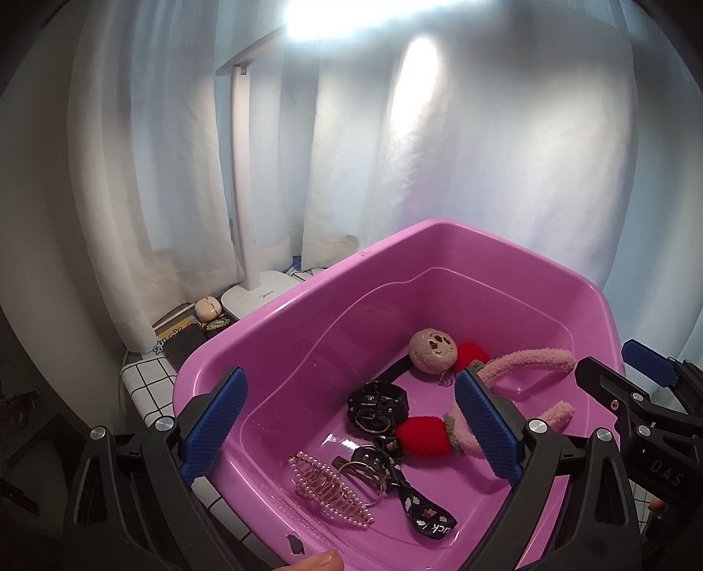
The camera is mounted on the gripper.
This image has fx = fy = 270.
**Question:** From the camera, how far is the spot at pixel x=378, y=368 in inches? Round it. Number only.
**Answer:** 13

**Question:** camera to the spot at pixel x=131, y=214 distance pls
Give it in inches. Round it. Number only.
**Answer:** 12

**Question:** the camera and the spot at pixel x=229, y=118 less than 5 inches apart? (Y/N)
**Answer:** N.

